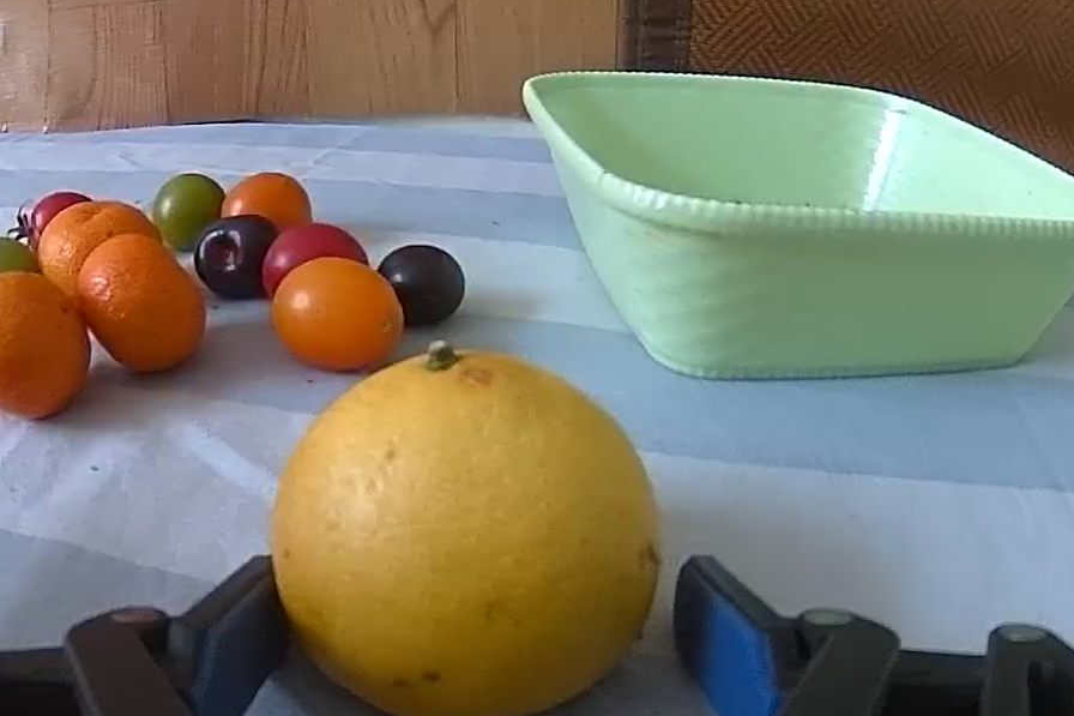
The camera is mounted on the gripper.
What's the actual width across the large yellow orange at 462,516?

2.0in

How far do you reckon the green basket at 768,229 is from the large yellow orange at 462,516?

4.9in

Depth comparison between the green basket and the large yellow orange at 462,516: which is farther?

the green basket

